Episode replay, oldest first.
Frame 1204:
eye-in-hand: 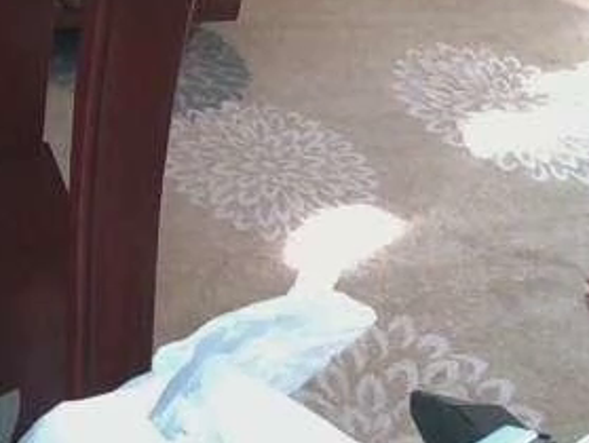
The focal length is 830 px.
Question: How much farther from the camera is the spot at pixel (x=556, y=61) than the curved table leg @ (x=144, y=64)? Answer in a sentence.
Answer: The spot at pixel (x=556, y=61) is more remote from the camera than the curved table leg @ (x=144, y=64) by 115.2cm.

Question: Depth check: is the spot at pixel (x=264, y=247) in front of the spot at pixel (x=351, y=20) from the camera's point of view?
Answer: Yes.

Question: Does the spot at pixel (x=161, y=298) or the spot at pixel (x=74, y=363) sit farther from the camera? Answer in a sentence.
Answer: Comparing the spot at pixel (x=74, y=363) and the spot at pixel (x=161, y=298), the more distant object is the spot at pixel (x=161, y=298).

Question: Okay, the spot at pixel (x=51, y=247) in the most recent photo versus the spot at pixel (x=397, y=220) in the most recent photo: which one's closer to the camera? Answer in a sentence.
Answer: Comparing how far the spot at pixel (x=51, y=247) in the most recent photo and the spot at pixel (x=397, y=220) in the most recent photo are from the camera, the nearer is the spot at pixel (x=51, y=247) in the most recent photo.

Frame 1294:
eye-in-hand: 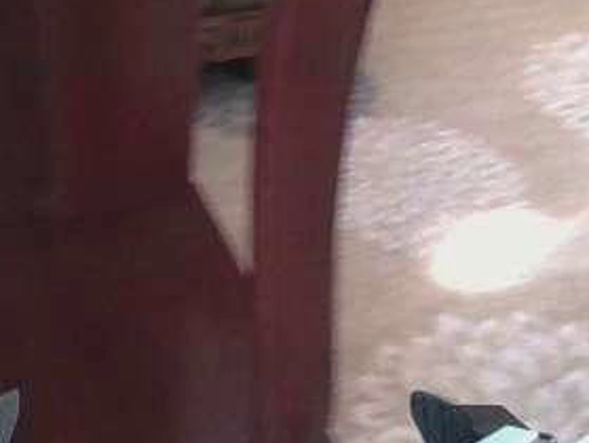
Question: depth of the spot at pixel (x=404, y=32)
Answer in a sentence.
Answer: From where the picture was taken, the spot at pixel (x=404, y=32) is about 157.9cm away.

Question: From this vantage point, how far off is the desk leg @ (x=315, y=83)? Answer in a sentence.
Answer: The distance from the camera to the desk leg @ (x=315, y=83) comes out to 58.2cm.

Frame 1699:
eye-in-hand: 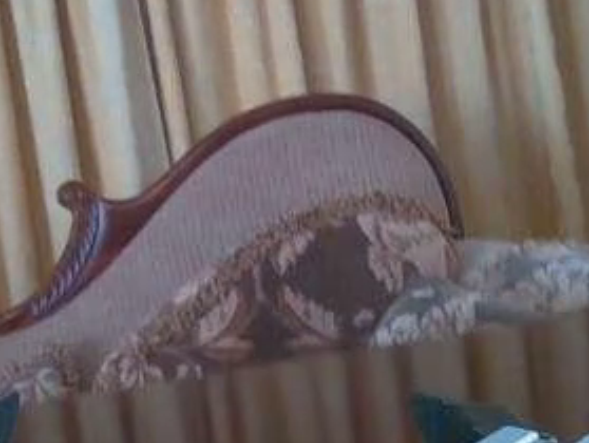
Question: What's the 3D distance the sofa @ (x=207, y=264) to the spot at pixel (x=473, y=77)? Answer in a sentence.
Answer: Measured point to point, the sofa @ (x=207, y=264) and the spot at pixel (x=473, y=77) are 113.3cm apart.

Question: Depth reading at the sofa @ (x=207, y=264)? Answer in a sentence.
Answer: The z-distance from the camera to the sofa @ (x=207, y=264) is 166.0cm.

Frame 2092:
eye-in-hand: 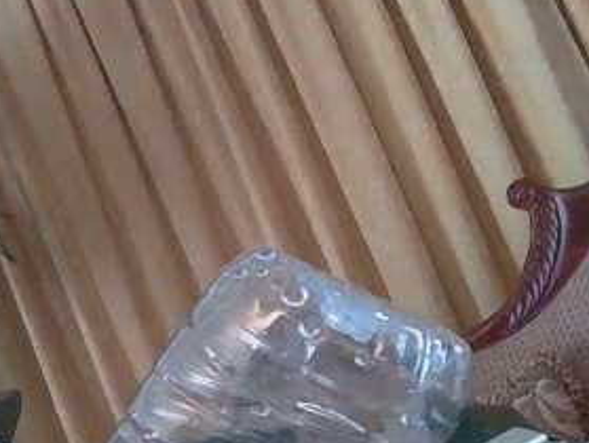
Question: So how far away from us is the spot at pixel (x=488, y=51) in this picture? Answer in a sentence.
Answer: The depth of the spot at pixel (x=488, y=51) is 220.3cm.

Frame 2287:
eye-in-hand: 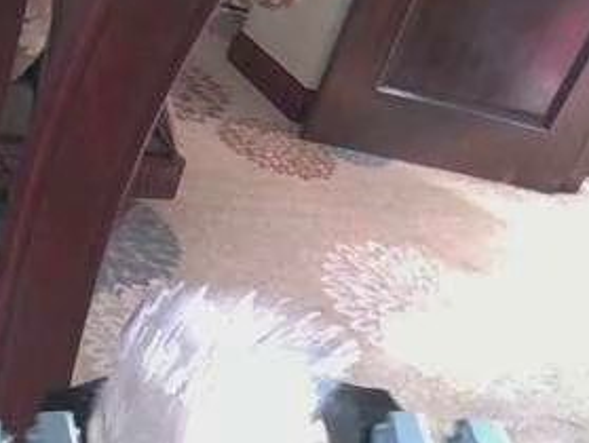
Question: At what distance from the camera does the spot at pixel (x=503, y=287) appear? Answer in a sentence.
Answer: From the look of it, the spot at pixel (x=503, y=287) is 166.5cm from the camera.

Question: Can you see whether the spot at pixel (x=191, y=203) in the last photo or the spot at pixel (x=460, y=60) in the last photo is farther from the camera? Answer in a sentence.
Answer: Depth comparison of the spot at pixel (x=191, y=203) in the last photo and the spot at pixel (x=460, y=60) in the last photo: the farther is the spot at pixel (x=460, y=60) in the last photo.

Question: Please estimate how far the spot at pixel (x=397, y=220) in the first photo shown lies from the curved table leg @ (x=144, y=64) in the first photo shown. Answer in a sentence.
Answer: The curved table leg @ (x=144, y=64) in the first photo shown lies at a distance from the spot at pixel (x=397, y=220) in the first photo shown of about 67.4cm.

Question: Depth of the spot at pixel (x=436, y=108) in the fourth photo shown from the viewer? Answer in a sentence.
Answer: The picture puts the spot at pixel (x=436, y=108) in the fourth photo shown at a depth of 227.6cm.

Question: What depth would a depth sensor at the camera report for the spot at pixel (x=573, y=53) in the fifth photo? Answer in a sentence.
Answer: The spot at pixel (x=573, y=53) in the fifth photo sits 209.8cm from the camera.

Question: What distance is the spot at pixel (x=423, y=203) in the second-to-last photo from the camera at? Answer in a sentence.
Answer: The estimated depth of the spot at pixel (x=423, y=203) in the second-to-last photo from the camera is 232.1cm.

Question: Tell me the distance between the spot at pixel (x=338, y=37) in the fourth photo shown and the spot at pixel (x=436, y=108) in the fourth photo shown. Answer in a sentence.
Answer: In the real scene, the spot at pixel (x=338, y=37) in the fourth photo shown and the spot at pixel (x=436, y=108) in the fourth photo shown are separated by 33.3cm, point to point.

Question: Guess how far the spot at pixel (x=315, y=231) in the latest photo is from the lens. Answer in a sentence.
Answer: From where the picture was taken, the spot at pixel (x=315, y=231) in the latest photo is about 157.5cm away.

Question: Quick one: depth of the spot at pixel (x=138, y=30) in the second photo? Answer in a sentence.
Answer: The camera is separated from the spot at pixel (x=138, y=30) in the second photo by 87.1cm.

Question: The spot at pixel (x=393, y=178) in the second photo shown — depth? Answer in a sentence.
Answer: From the look of it, the spot at pixel (x=393, y=178) in the second photo shown is 122.7cm from the camera.

